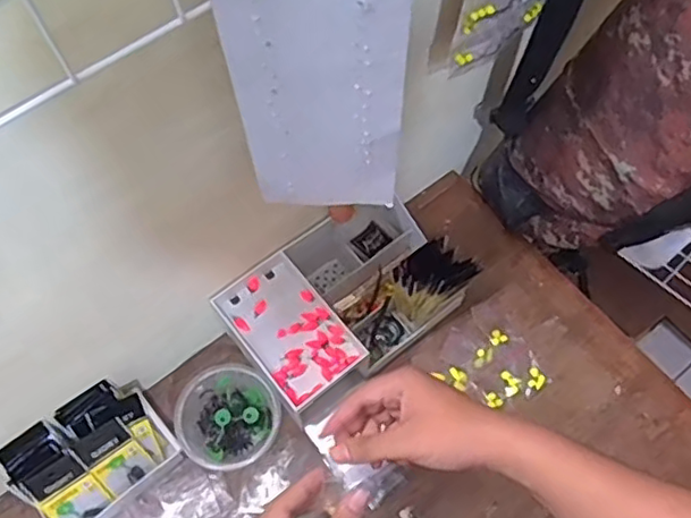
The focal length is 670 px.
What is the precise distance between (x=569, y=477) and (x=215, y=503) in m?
0.359

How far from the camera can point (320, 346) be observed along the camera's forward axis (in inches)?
26.05

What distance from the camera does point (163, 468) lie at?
687 millimetres

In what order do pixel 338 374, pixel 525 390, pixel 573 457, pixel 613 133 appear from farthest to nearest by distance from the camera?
pixel 525 390 → pixel 338 374 → pixel 613 133 → pixel 573 457

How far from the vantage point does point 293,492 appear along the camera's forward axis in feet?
1.769

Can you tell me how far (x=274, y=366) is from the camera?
655 millimetres

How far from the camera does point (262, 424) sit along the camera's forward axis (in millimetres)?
693

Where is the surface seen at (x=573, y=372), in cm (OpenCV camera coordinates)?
(25.0, 12.5, 73.8)

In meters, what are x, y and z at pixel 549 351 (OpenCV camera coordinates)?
(0.227, 0.103, 0.746)

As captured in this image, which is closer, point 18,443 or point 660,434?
point 18,443

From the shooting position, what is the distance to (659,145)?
21.68 inches

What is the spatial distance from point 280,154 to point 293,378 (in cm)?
27.1

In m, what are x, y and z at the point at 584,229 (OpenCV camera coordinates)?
(0.251, -0.031, 0.708)

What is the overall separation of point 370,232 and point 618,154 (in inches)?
10.25

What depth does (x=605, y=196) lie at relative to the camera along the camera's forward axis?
63.5 centimetres

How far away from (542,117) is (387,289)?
24.3 centimetres

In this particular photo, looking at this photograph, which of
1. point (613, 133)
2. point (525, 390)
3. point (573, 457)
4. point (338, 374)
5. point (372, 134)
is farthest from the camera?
point (525, 390)

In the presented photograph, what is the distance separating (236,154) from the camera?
498 millimetres

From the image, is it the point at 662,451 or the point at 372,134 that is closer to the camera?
the point at 372,134

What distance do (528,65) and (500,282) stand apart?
0.251 m

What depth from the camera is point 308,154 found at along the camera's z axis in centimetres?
45.4

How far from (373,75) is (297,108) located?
0.171ft

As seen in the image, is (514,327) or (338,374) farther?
(514,327)
